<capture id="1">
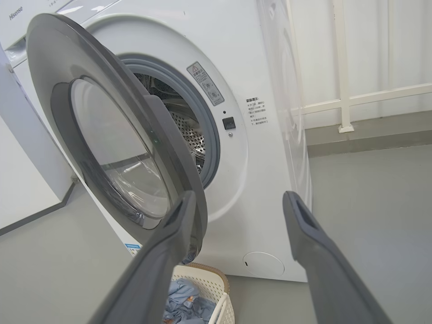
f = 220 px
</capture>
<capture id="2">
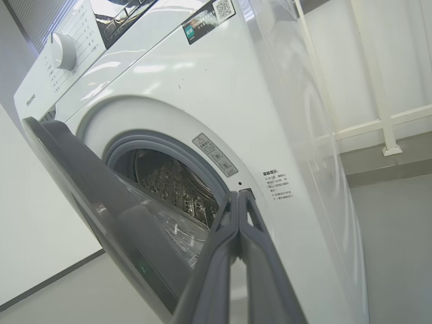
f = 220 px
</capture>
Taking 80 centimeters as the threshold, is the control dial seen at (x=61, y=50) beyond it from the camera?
no

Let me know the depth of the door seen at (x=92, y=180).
18.4 centimeters

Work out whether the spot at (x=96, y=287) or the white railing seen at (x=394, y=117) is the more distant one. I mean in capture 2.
the spot at (x=96, y=287)

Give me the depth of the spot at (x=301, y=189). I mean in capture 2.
26.8 centimeters

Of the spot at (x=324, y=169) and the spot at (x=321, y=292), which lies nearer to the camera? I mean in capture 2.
the spot at (x=321, y=292)

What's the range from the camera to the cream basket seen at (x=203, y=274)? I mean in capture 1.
51.5 centimeters

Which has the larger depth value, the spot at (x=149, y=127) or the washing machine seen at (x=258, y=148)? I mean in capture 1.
the washing machine seen at (x=258, y=148)

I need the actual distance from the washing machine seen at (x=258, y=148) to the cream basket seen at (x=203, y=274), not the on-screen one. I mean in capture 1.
33.2 centimeters

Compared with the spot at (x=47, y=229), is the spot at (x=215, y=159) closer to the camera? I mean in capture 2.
yes

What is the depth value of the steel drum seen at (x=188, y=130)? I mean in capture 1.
46.6 centimeters

